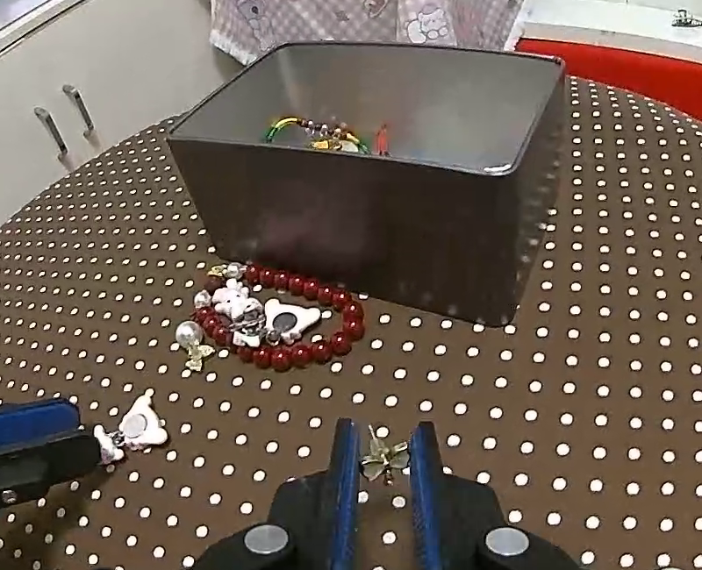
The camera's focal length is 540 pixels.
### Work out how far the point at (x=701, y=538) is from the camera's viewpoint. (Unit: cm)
~12.3cm.

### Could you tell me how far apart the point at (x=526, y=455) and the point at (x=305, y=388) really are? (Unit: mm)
~80mm.

